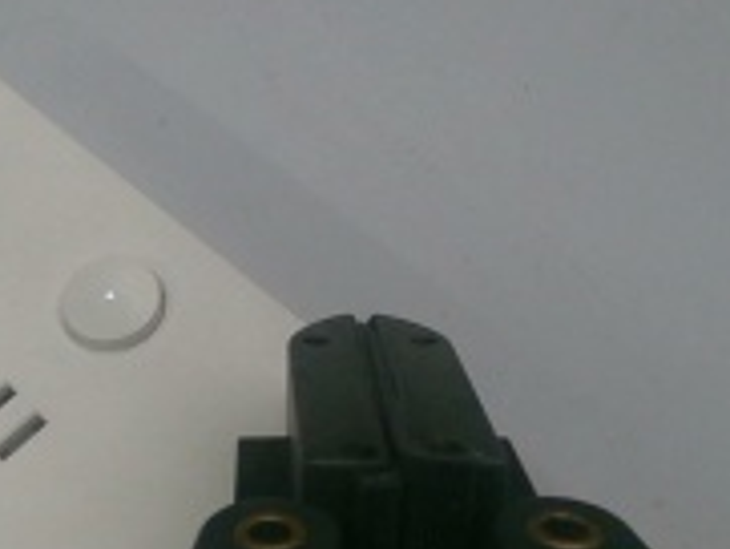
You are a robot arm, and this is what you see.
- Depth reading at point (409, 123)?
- Around 187 millimetres.
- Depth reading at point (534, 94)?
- Around 195 millimetres.
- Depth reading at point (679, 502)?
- Around 149 millimetres.
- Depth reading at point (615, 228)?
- Around 178 millimetres.
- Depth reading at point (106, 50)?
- Around 190 millimetres.
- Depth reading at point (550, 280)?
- Around 170 millimetres.
